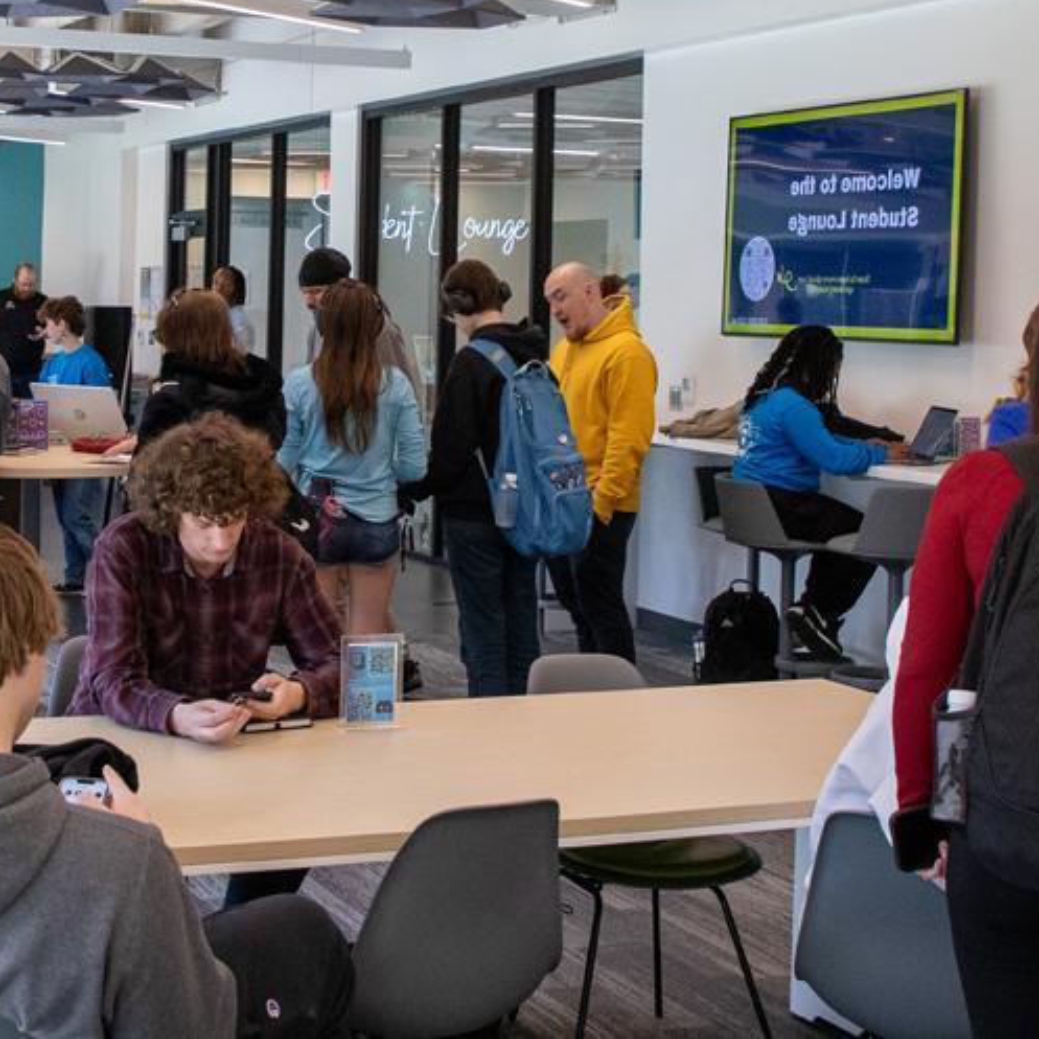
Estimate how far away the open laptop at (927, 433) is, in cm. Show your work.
Opposite edges: (955, 408), (913, 464)
Actual size ≈ 25.6 cm
Size in the image = √((955 - 913)² + (464 - 408)²) = 70 px
Focal length ≈ 1950 px
Depth = focal length · actual size / size in the image = 1950 · 25.6 / 70 = 713.1 cm
